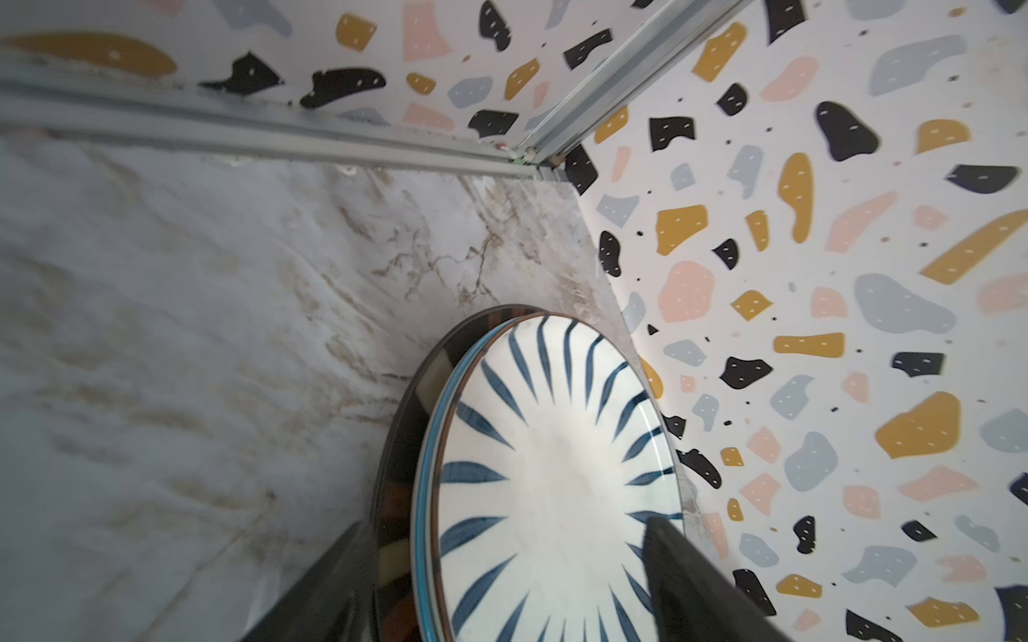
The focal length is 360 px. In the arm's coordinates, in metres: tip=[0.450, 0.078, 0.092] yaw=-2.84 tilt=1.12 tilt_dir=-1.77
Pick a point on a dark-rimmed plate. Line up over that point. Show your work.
Dark-rimmed plate: at (400, 499)
Where the gripper would land: (391, 541)
Error right in the picture ~ 0.002 m
Error up in the picture ~ 0.013 m
Picture right, in the arm's axes = (cos(yaw), sin(yaw)) = (cos(-2.84), sin(-2.84)) = (-0.955, -0.297)
Picture up, in the arm's axes = (-sin(yaw), cos(yaw)) = (0.297, -0.955)
Move = error right * picture right + error up * picture up = 0.002 * (-0.955, -0.297) + 0.013 * (0.297, -0.955) = (0.002, -0.013) m
Target = tip + move = (0.450, 0.078) + (0.002, -0.013) = (0.452, 0.065) m
Distance to move = sqrt(0.002**2 + (-0.013)**2) = 0.013 m
Already lined up (within 0.02 m)? 0.013 < 0.02, so yes
